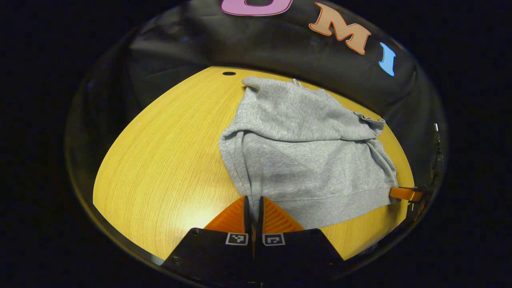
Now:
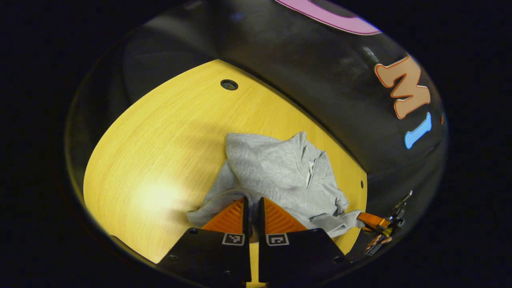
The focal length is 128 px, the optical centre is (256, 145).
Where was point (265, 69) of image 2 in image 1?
[249, 58]
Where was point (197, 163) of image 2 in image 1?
[227, 101]
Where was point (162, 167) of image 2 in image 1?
[201, 107]
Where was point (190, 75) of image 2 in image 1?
[201, 75]
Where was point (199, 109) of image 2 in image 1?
[217, 84]
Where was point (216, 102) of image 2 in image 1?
[226, 80]
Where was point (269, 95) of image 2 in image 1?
[260, 73]
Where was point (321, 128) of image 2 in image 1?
[311, 85]
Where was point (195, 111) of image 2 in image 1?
[215, 85]
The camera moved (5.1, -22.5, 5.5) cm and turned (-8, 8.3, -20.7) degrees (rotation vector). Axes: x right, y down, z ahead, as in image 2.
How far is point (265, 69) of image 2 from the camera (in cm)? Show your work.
Match in image 1: (249, 58)
Lens distortion: too large to triangulate
Estimated depth ≈ 32.2 cm
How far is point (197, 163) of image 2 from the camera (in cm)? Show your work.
Match in image 1: (227, 101)
Lens distortion: too large to triangulate
Estimated depth ≈ 21.1 cm
